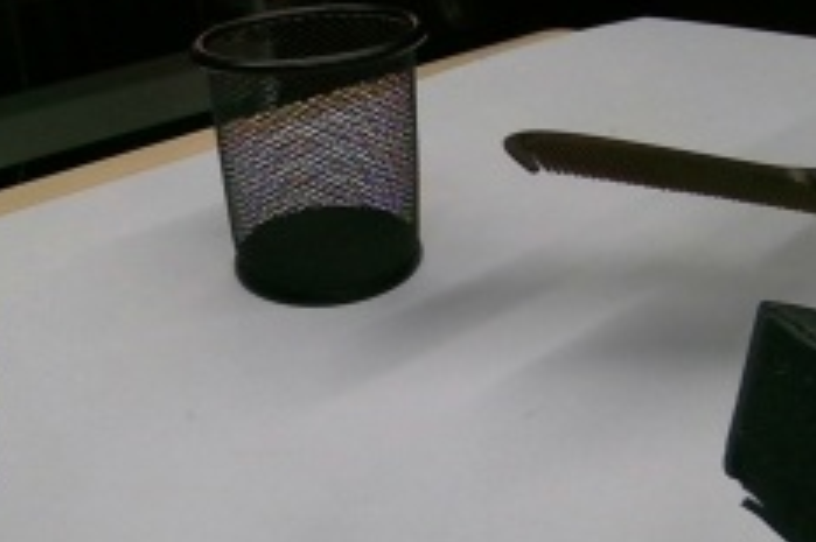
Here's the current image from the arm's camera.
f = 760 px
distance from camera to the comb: 24.6 cm.
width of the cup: 7.6 cm.
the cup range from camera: 27.9 cm.
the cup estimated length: 12.1 cm.
